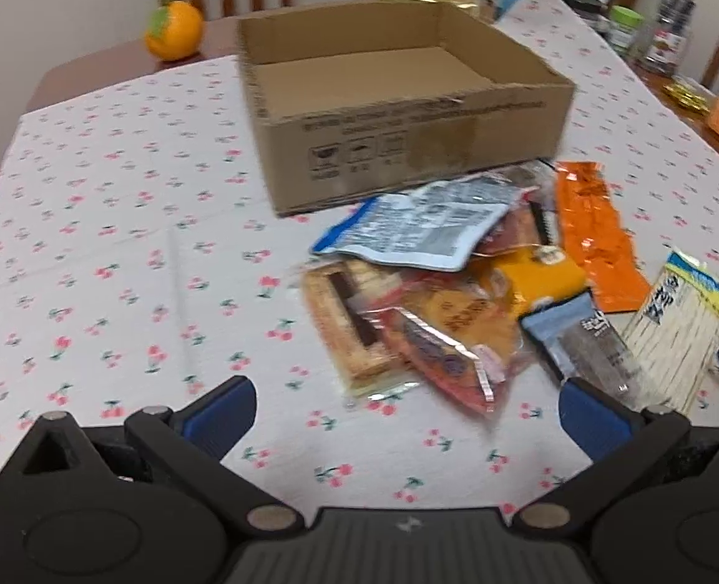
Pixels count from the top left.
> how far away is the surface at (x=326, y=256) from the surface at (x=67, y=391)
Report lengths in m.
about 0.189 m
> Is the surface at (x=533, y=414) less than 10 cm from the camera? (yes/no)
no
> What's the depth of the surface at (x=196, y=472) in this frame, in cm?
about 7.4 cm
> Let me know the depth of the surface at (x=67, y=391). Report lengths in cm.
about 23.8 cm
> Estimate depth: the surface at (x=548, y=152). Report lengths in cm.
about 36.8 cm
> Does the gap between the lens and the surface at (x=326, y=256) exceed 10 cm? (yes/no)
yes
